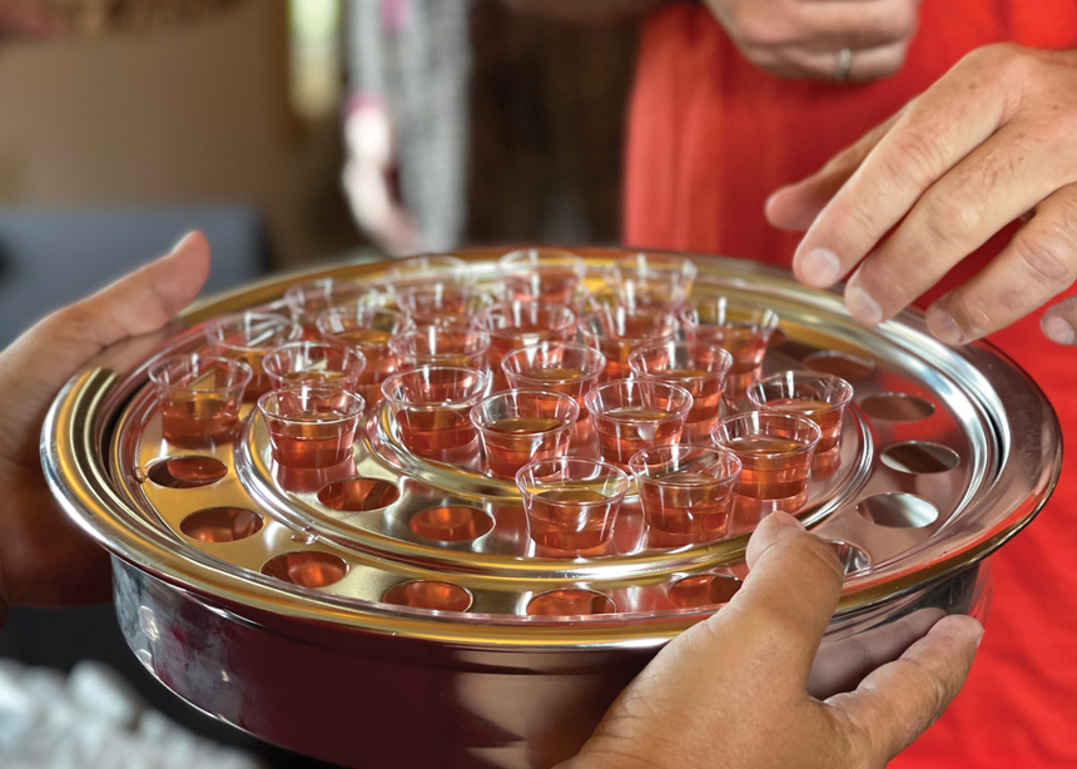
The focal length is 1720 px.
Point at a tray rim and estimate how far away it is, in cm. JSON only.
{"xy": [372, 616], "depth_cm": 45.7}
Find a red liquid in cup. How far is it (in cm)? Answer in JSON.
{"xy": [312, 440], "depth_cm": 54.9}
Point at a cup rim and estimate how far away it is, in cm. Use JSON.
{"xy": [574, 459], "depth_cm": 53.5}
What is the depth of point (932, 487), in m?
0.545
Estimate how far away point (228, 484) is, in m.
0.550
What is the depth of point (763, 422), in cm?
56.0
